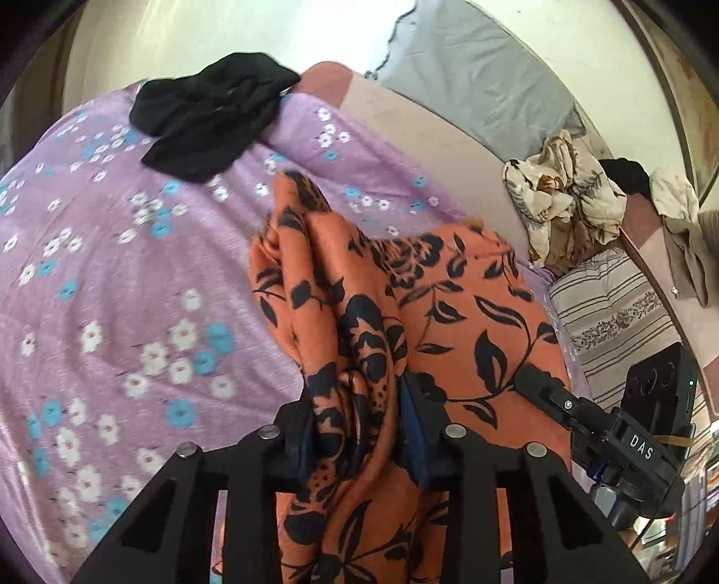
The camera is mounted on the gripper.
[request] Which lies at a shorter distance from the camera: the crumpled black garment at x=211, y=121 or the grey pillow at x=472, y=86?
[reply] crumpled black garment
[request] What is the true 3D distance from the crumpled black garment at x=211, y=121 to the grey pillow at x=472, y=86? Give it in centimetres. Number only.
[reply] 58.0
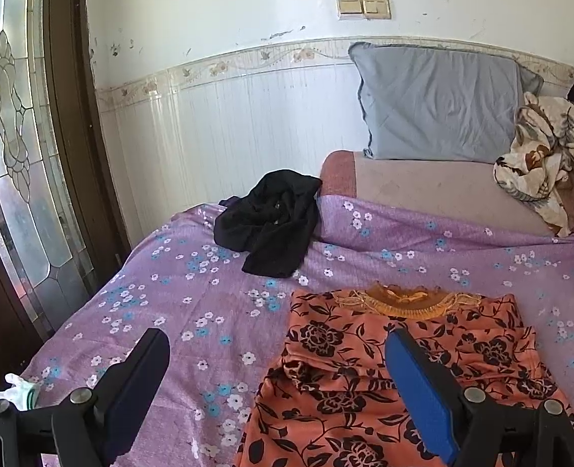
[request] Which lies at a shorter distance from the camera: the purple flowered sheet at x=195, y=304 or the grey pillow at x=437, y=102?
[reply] purple flowered sheet
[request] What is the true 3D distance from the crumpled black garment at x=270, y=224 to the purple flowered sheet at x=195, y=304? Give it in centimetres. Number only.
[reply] 27.4
